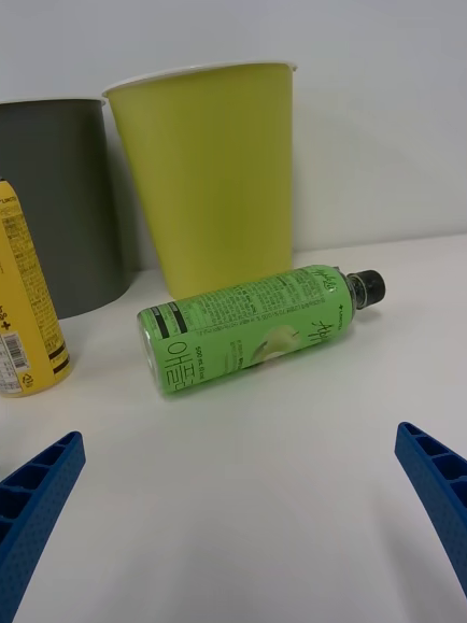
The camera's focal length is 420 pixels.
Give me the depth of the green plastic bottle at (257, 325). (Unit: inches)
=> 12.0 inches
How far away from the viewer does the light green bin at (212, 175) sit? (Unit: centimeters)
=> 41.2 centimeters
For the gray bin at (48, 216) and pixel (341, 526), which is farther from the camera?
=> the gray bin at (48, 216)
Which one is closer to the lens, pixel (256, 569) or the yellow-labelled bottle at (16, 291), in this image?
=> pixel (256, 569)
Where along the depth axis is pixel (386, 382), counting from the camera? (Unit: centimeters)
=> 29.2 centimeters
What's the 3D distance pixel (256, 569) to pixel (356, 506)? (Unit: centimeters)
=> 5.7 centimeters
